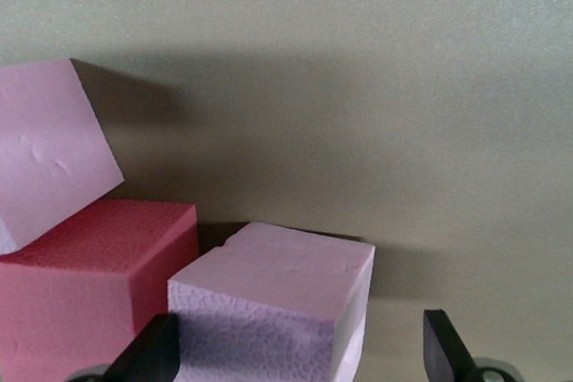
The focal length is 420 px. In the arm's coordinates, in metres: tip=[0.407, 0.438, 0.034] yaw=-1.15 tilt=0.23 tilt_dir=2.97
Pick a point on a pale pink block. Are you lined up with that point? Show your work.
Pale pink block: at (270, 305)
Spot straight below the gripper: (301, 316)
Gap right in the image: about -0.005 m
Gap up in the image: about 0.022 m
Image right, in the arm's axes = (cos(yaw), sin(yaw)) = (cos(-1.15), sin(-1.15)) = (0.408, -0.913)
Image up, in the arm's axes = (-sin(yaw), cos(yaw)) = (0.913, 0.408)
Move = gap right * image right + gap up * image up = -0.005 * (0.408, -0.913) + 0.022 * (0.913, 0.408) = (0.018, 0.014) m
New position = tip + move = (0.407, 0.438) + (0.018, 0.014) = (0.425, 0.452) m
Length of the move = sqrt(0.018^2 + 0.014^2) = 0.023 m
Lined up (within 0.02 m)? 0.023 >= 0.02, so no
